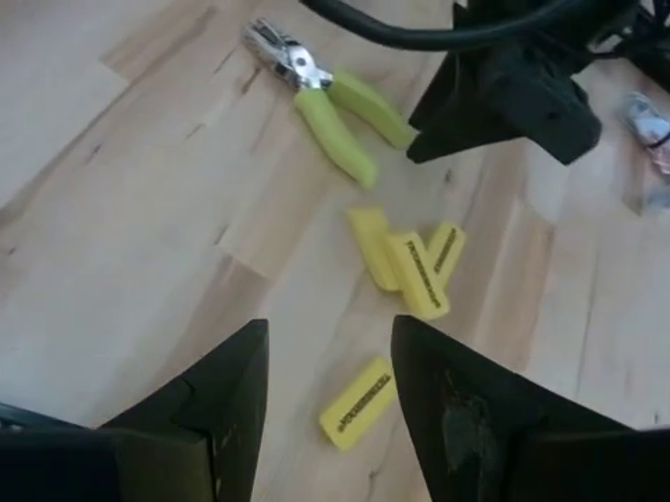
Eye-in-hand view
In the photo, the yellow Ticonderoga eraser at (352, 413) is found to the right of the gripper.
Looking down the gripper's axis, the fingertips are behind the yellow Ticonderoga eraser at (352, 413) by 9.6 cm.
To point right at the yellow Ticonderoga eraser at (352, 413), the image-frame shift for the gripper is down.
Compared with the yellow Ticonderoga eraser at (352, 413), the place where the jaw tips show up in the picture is higher.
